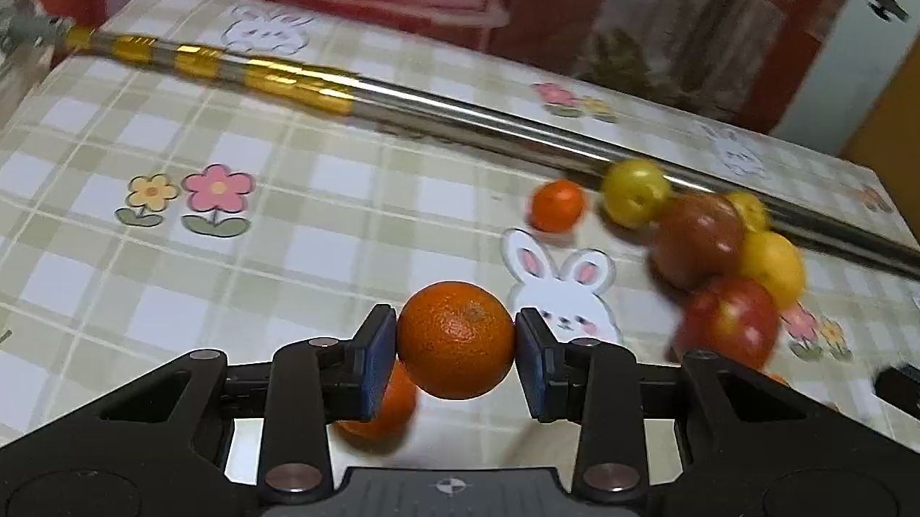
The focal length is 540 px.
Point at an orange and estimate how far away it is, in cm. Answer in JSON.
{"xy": [456, 335], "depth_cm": 14.1}
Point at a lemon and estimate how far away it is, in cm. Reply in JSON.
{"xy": [770, 261], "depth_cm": 30.7}
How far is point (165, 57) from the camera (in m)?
0.35
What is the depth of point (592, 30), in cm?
68.8
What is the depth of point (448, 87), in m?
0.44
